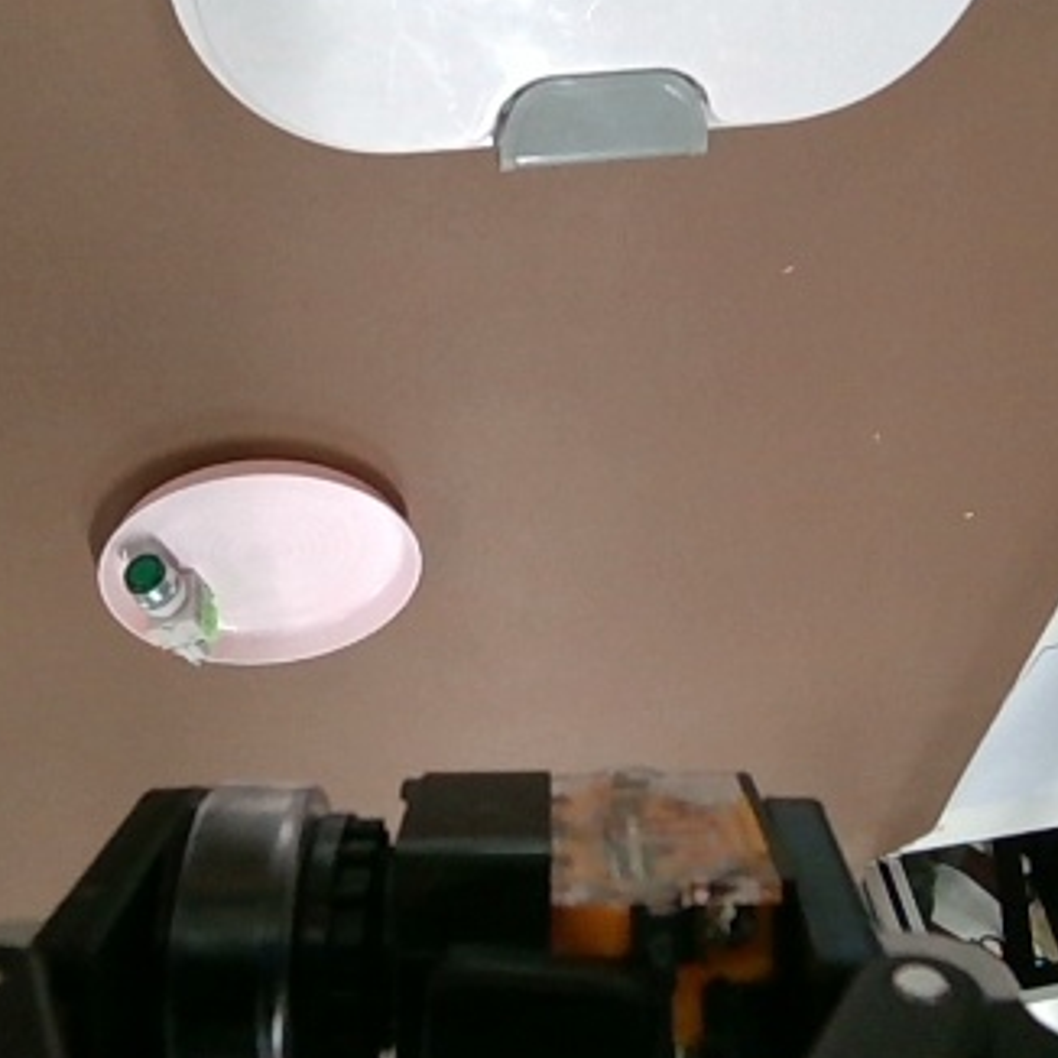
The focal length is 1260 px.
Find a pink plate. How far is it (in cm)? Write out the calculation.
Position in the image: (309, 559)
Opposite edges: (98, 563), (420, 563)
Size in pixels = 420 − 98 = 322 px
True size ≈ 18.2 cm
Distance = focal length × true size / size in pixels = 1260 × 18.2 / 322 = 71.2 cm
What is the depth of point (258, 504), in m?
0.70
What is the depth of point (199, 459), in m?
0.67
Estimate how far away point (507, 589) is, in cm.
81.5
